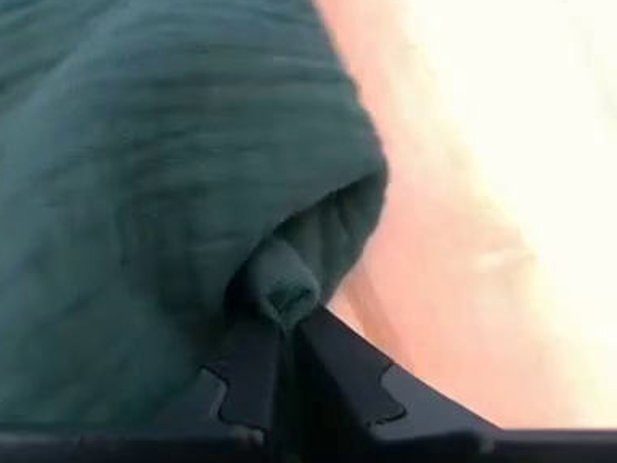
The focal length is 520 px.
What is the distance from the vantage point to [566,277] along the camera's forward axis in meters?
0.122

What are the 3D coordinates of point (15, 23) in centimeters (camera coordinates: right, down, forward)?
(-7.1, -5.1, 11.8)

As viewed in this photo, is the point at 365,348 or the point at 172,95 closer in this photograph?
the point at 365,348

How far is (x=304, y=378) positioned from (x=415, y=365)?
4.1 cm

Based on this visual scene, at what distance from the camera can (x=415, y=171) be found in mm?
127

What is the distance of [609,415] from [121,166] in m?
0.115

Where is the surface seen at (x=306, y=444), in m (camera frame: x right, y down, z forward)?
(-0.001, 0.036, 0.088)

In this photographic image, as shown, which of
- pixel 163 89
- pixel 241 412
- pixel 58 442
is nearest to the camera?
pixel 58 442

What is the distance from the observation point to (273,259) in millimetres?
105

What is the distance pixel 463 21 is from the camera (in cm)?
13.3

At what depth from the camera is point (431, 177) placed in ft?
0.414

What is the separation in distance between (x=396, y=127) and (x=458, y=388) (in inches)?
2.40

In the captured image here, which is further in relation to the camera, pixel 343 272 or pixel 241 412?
pixel 343 272

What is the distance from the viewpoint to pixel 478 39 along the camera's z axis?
0.132 metres

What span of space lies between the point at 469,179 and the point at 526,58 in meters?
0.033

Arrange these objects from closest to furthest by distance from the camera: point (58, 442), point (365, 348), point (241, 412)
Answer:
point (58, 442)
point (241, 412)
point (365, 348)

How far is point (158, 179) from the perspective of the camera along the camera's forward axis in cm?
10.7

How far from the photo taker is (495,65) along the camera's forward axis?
0.131 meters

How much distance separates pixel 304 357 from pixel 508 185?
0.069 metres

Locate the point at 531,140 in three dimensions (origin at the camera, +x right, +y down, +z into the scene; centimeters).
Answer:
(5.1, -2.1, 12.8)

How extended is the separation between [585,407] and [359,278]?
5.4cm

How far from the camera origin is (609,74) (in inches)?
5.13

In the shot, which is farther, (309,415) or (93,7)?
(93,7)
